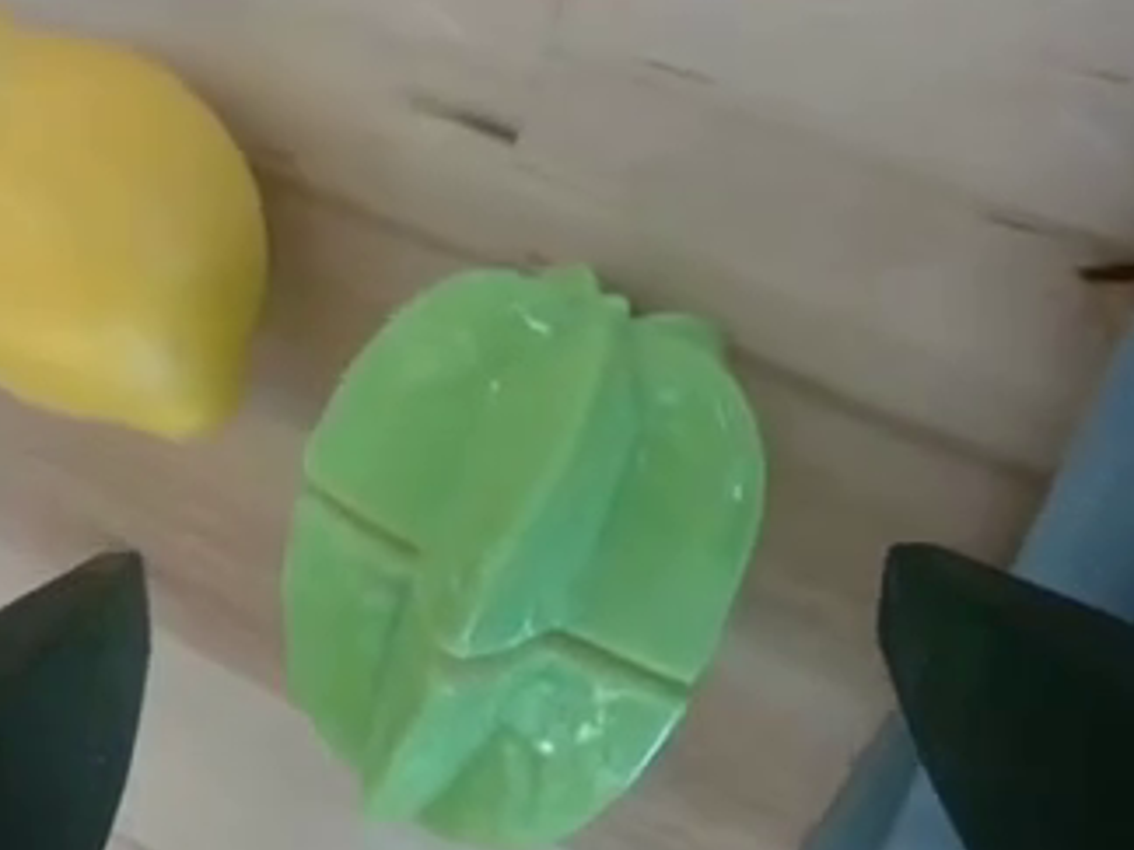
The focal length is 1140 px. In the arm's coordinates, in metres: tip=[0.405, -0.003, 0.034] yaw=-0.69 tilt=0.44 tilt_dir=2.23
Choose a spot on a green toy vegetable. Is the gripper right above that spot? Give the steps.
Green toy vegetable: at (533, 456)
Going straight down, the gripper lands at: (527, 580)
Error right in the image ≈ -0.001 m
Error up in the image ≈ 0.011 m
Image right, in the arm's axes = (cos(yaw), sin(yaw)) = (cos(-0.69), sin(-0.69)) = (0.771, -0.637)
Image up, in the arm's axes = (-sin(yaw), cos(yaw)) = (0.637, 0.771)
Move = error right × image right + error up × image up = -0.001 × (0.771, -0.637) + 0.011 × (0.637, 0.771) = (0.006, 0.009) m
New position = tip + move = (0.405, -0.003) + (0.006, 0.009) = (0.411, 0.006) m
Distance to move = √(0.006² + 0.009²) = 0.011 m
Lined up (within 0.02 m)? 0.011 < 0.02, so yes
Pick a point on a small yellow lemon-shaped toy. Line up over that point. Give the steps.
Small yellow lemon-shaped toy: at (82, 229)
Going straight down, the gripper lands at: (527, 580)
Error right in the image ≈ -0.056 m
Error up in the image ≈ 0.030 m
Image right, in the arm's axes = (cos(yaw), sin(yaw)) = (cos(-0.69), sin(-0.69)) = (0.771, -0.637)
Image up, in the arm's axes = (-sin(yaw), cos(yaw)) = (0.637, 0.771)
Move = error right × image right + error up × image up = -0.056 × (0.771, -0.637) + 0.030 × (0.637, 0.771) = (-0.024, 0.059) m
New position = tip + move = (0.405, -0.003) + (-0.024, 0.059) = (0.381, 0.056) m
Distance to move = √((-0.024)² + 0.059²) = 0.064 m
Lined up already (within 0.02 m)? 0.064 ≥ 0.02, so no
